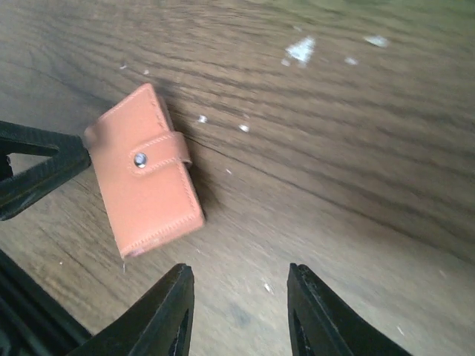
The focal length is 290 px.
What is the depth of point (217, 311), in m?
0.191
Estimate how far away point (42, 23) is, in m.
0.291
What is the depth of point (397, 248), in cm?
15.0
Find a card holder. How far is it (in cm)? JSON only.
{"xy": [141, 159], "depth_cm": 19.5}
